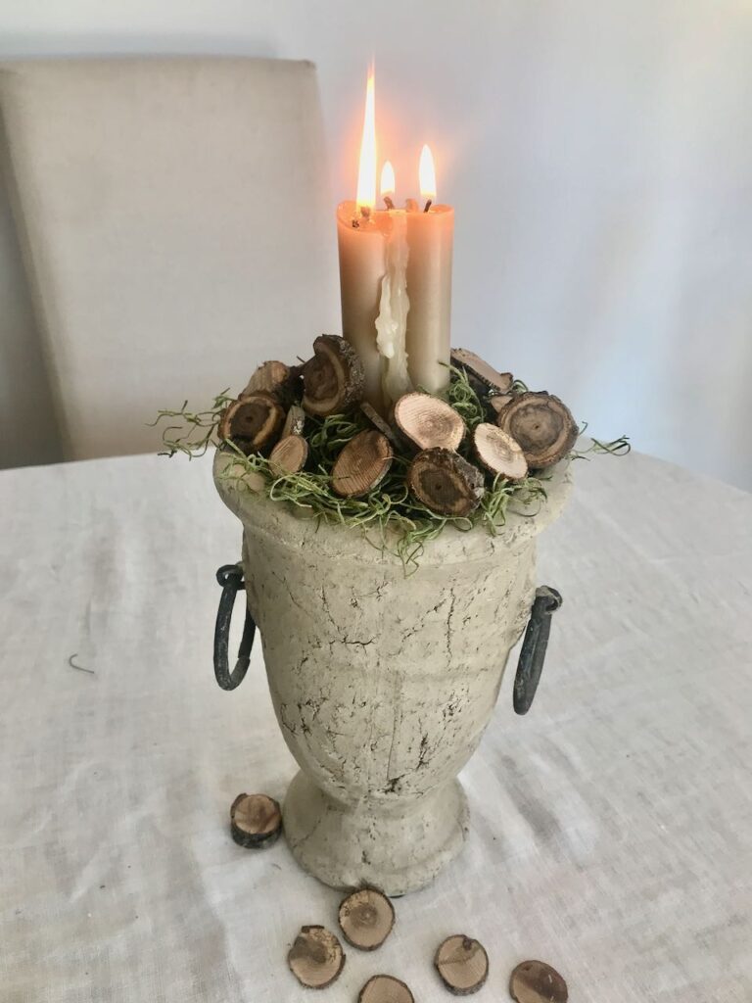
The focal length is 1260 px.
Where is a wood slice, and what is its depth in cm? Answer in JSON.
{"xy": [540, 427], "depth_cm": 64.2}
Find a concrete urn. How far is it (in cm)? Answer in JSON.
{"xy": [383, 677], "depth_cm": 65.2}
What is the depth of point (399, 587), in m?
0.616
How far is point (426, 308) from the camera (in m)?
0.639
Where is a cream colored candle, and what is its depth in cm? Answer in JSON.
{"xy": [363, 290], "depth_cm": 63.4}
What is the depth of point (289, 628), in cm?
66.2
